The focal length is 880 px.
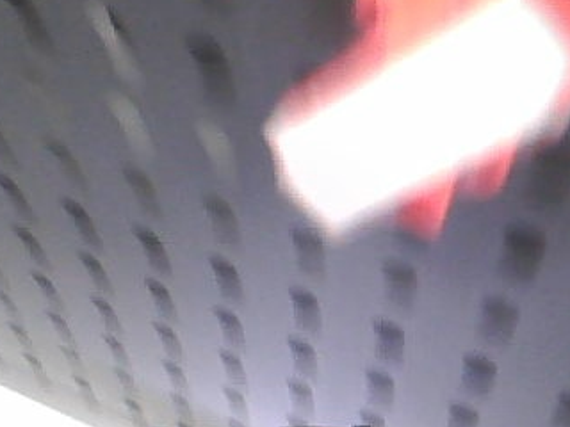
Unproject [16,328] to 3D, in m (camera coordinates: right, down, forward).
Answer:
(-0.074, 0.032, 0.240)

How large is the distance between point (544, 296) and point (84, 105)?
0.287ft

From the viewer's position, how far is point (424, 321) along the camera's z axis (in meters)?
0.17

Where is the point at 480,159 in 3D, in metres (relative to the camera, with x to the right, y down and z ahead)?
(0.028, -0.008, 0.130)

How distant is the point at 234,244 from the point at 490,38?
0.08m

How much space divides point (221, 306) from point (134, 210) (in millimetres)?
30

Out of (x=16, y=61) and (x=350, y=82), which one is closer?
(x=350, y=82)

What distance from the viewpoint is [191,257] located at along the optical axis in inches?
7.22

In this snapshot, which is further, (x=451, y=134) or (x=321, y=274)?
(x=321, y=274)

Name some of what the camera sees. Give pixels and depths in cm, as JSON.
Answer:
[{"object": "red switch", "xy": [439, 111], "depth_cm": 11.4}]

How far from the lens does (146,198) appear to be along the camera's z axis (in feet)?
0.57

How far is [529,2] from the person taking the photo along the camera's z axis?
10.3 centimetres

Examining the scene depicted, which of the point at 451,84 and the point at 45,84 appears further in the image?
the point at 45,84

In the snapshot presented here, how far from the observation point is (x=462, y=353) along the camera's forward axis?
6.55 inches

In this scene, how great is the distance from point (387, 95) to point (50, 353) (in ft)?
0.52

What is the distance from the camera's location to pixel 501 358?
163 millimetres

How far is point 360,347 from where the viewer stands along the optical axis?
179 mm

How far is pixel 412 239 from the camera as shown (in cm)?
15.3
